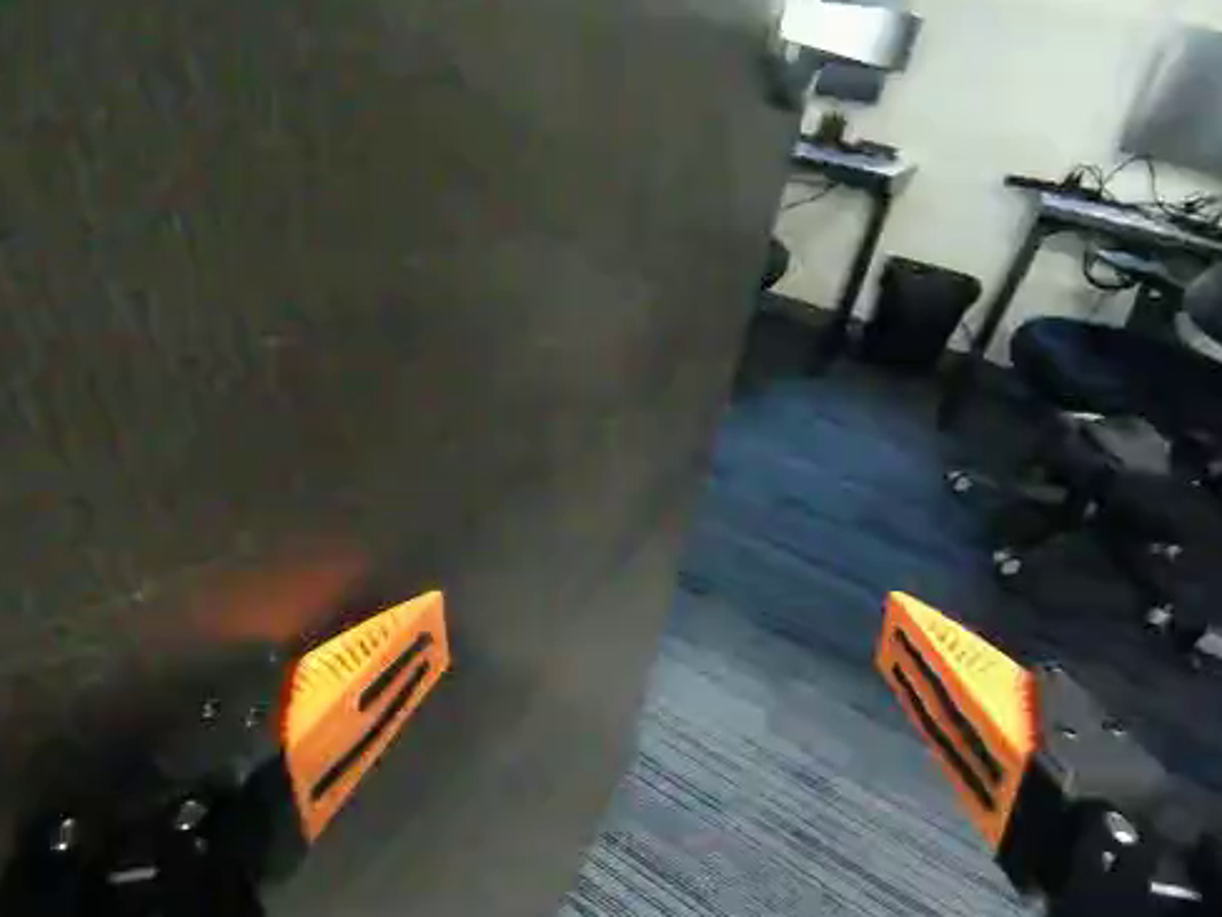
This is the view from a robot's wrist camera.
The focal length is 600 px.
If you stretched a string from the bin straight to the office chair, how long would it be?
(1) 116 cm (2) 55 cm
(1) 116 cm
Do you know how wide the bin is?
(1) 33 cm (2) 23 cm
(1) 33 cm
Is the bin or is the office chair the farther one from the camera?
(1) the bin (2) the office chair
(1) the bin
